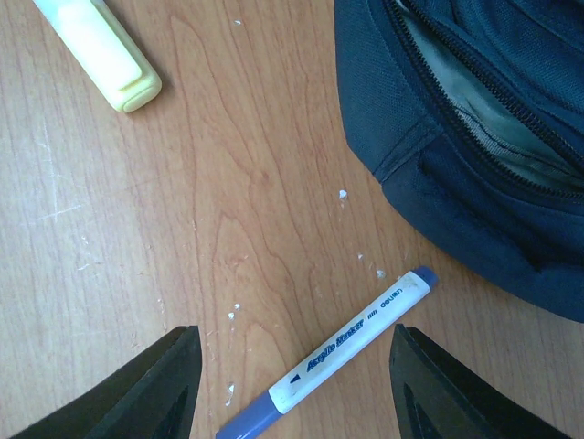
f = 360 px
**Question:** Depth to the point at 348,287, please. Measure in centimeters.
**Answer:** 17.0 cm.

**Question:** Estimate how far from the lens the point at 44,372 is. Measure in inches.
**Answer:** 6.0 in.

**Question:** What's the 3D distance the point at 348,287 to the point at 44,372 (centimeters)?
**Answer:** 13.8 cm.

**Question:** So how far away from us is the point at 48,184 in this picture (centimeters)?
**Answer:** 15.5 cm.

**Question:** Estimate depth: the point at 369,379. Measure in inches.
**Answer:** 6.7 in.

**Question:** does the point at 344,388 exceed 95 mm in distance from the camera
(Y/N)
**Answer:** Y.

